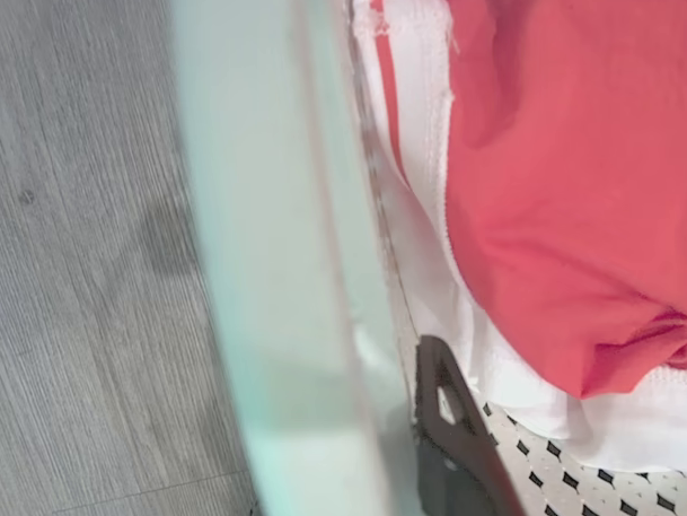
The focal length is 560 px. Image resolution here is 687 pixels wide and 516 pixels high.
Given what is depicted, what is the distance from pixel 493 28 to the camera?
12.3 cm

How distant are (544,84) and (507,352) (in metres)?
0.073

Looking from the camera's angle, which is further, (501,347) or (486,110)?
(501,347)

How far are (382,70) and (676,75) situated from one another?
70 millimetres

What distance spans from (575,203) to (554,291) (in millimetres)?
24

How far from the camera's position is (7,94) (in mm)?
411

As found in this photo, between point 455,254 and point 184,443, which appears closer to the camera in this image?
point 455,254

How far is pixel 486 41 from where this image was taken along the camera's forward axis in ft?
0.403

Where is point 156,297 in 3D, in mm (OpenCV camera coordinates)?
(-139, 30, 433)

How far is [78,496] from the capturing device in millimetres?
455

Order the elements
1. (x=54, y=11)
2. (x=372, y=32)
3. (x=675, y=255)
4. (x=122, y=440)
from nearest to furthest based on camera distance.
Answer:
(x=372, y=32), (x=675, y=255), (x=54, y=11), (x=122, y=440)

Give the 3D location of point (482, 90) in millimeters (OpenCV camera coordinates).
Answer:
(31, -37, 122)

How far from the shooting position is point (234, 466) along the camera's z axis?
453mm

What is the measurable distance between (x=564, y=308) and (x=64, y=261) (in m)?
0.389

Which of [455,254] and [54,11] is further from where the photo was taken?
[54,11]

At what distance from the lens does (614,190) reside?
129 millimetres

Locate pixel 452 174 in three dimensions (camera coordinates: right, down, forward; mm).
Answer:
(24, -18, 118)

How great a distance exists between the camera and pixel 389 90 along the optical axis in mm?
109

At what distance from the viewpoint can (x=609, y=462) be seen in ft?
0.543

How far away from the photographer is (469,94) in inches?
4.77

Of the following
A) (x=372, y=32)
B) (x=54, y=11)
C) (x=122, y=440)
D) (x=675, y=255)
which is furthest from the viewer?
(x=122, y=440)

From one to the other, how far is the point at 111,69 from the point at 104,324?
0.184m

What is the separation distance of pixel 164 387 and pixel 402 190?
376mm
